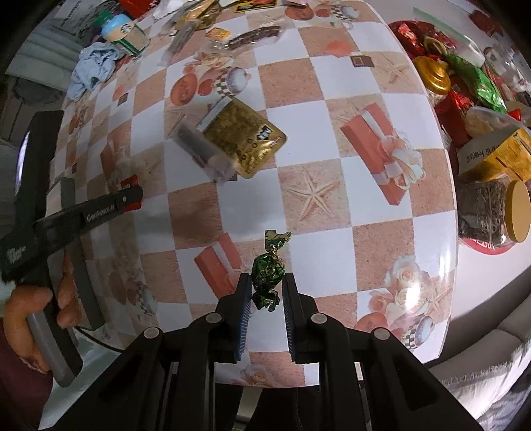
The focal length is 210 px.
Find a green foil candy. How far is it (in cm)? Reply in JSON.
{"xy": [268, 272], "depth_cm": 11.8}
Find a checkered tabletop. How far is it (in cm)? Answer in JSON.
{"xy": [332, 133], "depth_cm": 17.7}
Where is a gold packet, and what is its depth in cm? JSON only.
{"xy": [246, 139], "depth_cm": 19.1}
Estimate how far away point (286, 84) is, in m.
0.182
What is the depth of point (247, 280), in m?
0.112
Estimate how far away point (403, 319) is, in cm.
17.3
